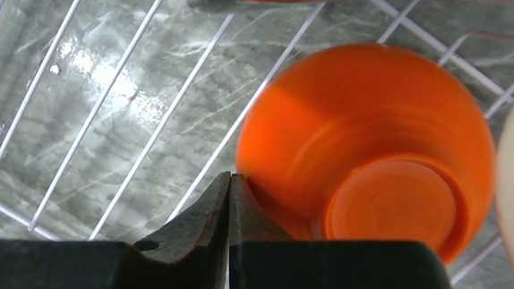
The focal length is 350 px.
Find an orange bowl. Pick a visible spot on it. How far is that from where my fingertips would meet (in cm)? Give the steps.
Where the fingertips would meet: pixel (230, 182), depth ≈ 14.9 cm
Orange bowl: pixel (366, 144), depth ≈ 11.5 cm
Forward = object depth - fingertip depth = 11.5 - 14.9 = -3.4 cm
Right of the fingertips ≈ 4.6 cm
Down from the fingertips ≈ -1.7 cm
Straight-line distance = √(forward² + right² + down²) = √((-3.4)² + 4.6² + (-1.7)²) = 6.0 cm
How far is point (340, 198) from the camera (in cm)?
11.6
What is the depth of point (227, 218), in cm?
9.5
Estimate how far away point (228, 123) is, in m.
0.190
